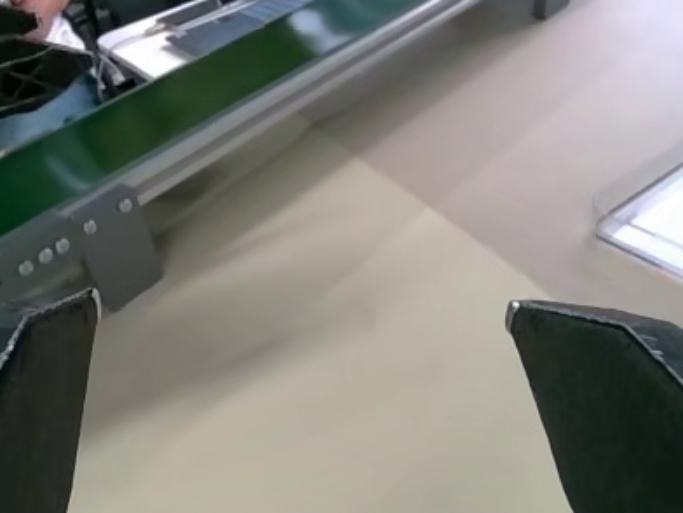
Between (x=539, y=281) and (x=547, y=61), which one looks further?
(x=547, y=61)

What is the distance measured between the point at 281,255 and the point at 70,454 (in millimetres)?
330

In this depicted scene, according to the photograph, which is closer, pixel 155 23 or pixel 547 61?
pixel 547 61

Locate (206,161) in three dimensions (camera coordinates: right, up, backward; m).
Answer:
(-0.075, 0.053, -0.380)

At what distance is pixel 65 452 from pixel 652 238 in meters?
0.36

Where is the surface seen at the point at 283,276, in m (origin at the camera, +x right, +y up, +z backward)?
(-0.034, -0.012, -0.398)

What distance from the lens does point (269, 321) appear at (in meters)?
0.37

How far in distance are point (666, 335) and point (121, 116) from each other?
0.35m

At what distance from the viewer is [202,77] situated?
0.42 metres

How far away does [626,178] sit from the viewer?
423 millimetres

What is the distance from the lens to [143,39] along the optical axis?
3.114 feet

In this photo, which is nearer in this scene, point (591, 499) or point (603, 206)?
point (591, 499)

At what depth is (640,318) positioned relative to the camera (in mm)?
83

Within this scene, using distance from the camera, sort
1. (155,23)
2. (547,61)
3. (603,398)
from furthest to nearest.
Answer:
(155,23), (547,61), (603,398)

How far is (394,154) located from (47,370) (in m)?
0.42

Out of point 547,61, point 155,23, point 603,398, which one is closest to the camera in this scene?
point 603,398

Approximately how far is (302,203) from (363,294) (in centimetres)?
10.1

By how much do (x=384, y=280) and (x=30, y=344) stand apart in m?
0.32

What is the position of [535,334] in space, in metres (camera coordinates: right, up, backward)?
(0.027, -0.011, -0.101)

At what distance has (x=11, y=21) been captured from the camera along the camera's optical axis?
309mm

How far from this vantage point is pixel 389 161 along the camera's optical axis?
475 millimetres

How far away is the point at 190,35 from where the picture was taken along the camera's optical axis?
0.94 metres

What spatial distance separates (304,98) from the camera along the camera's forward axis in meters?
0.43
